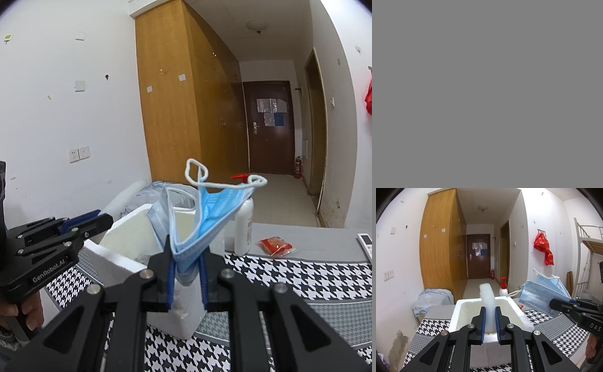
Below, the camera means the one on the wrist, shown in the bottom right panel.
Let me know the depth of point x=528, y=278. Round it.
142 cm

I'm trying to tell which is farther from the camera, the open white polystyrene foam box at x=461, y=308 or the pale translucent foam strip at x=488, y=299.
the open white polystyrene foam box

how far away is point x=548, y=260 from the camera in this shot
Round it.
127 cm

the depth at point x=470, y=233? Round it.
327 cm

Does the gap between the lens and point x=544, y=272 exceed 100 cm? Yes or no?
yes

